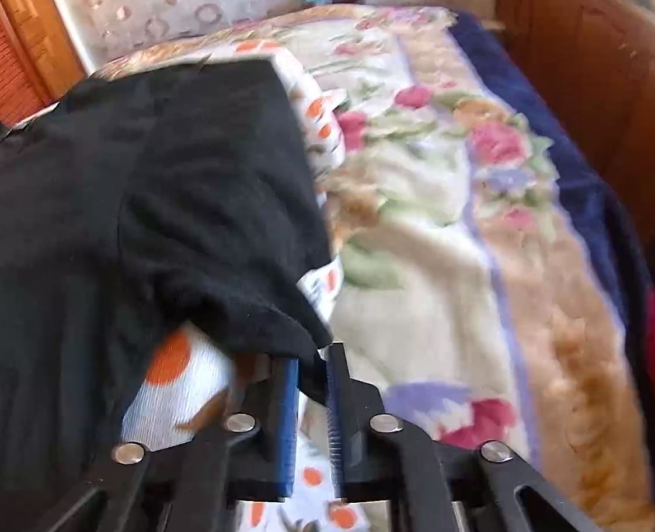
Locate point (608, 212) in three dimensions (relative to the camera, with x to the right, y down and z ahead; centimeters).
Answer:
(40.2, -7.4, 39.6)

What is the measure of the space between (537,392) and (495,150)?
0.367 meters

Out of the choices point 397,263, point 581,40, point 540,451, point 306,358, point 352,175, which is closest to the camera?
point 306,358

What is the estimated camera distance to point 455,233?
40.8 cm

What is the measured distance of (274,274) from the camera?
5.43 inches

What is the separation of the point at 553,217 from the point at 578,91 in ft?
3.350

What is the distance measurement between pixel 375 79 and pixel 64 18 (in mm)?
2031

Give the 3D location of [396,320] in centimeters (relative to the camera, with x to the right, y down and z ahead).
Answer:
(6.9, 5.4, 35.3)

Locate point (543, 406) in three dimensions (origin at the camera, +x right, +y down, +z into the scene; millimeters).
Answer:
(208, 133, 280)

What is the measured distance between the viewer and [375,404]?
0.092 meters

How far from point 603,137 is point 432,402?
1172mm

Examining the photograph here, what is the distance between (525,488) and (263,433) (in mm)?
63

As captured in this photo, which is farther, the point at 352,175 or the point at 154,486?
the point at 352,175

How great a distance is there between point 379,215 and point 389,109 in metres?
0.264

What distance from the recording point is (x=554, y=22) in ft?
3.203

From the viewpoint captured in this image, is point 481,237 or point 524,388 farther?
point 481,237

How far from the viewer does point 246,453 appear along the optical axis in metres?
0.075

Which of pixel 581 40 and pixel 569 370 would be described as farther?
pixel 581 40

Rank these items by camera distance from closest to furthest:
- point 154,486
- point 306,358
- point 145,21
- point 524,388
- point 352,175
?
point 154,486
point 306,358
point 524,388
point 352,175
point 145,21

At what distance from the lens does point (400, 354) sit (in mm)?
332

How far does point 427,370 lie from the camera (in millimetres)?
320

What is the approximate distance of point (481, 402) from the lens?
0.296 m

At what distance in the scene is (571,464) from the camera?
241 millimetres
